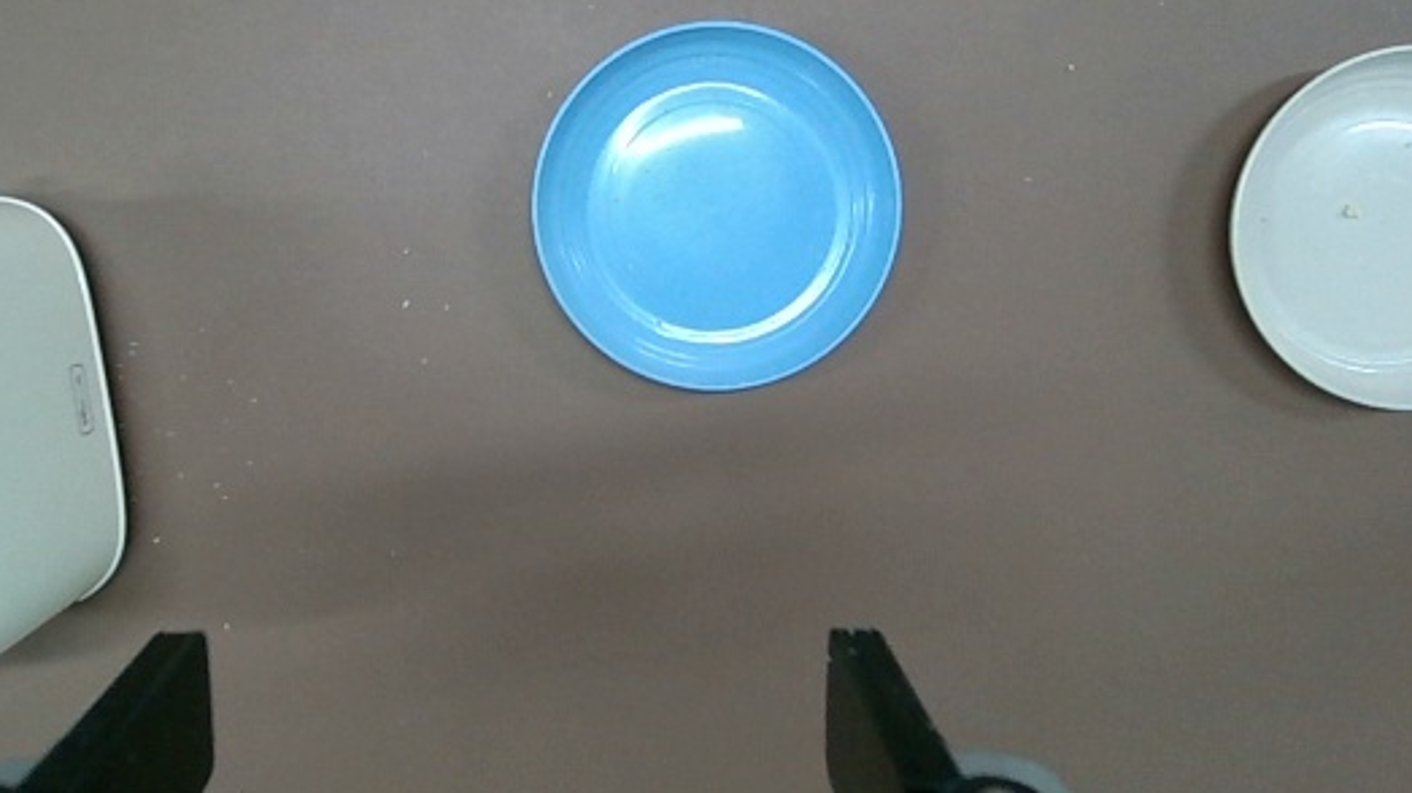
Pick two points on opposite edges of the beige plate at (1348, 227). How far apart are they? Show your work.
Physical size ≈ 18.0 cm
Edges: (1336, 66), (1336, 397)
Apparent size = 397 − 66 = 331 px
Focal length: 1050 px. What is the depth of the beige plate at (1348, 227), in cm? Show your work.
Depth = focal length × physical size ÷ apparent size = 1050 × 18.0 ÷ 331 = 57.1 cm
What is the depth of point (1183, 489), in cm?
59.1
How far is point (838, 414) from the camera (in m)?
0.592
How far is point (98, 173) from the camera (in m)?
0.590
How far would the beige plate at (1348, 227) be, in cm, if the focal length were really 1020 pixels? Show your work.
Depth = focal length × physical size ÷ apparent size = 1020 × 18.0 ÷ 331 = 55.5 cm
